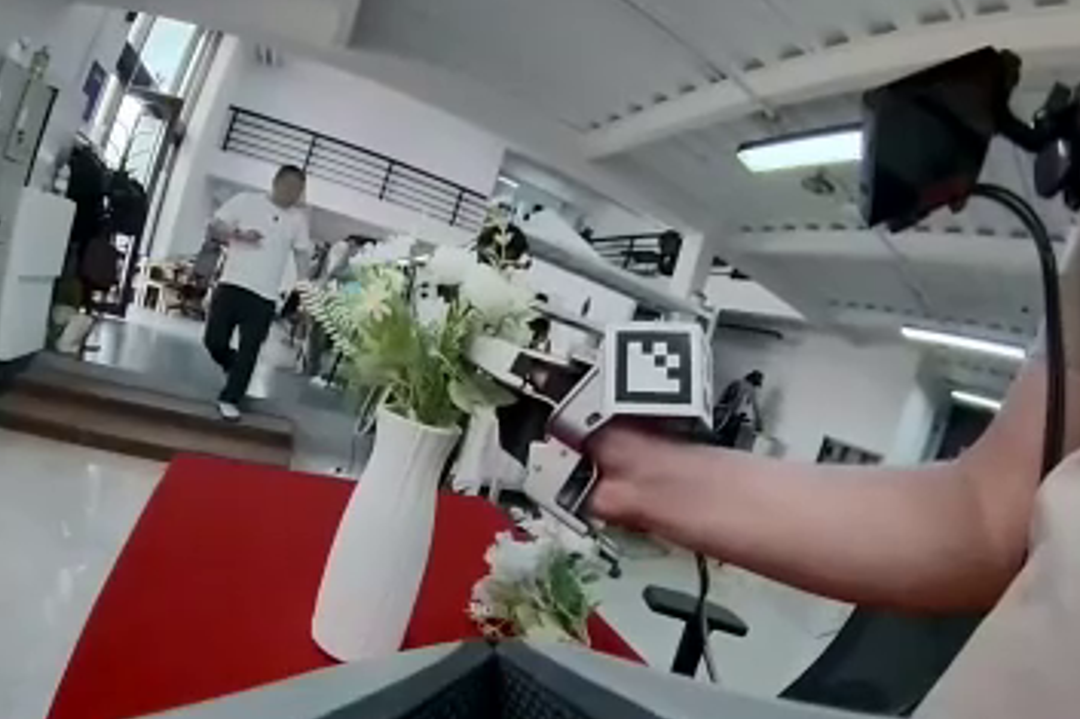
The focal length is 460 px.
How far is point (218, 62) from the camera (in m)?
5.363
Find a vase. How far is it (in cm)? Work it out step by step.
Pixel: (374, 543)
Edge pixels: (342, 525), (430, 550)
Span in the image = √((430 − 342)² + (550 − 525)²) = 91 px
Real span ≈ 8.0 cm
Distance from the camera = focal length × real span ÷ span in the image = 460 × 8.0 ÷ 91 = 40.4 cm
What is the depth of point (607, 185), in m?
3.652
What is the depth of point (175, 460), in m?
0.683
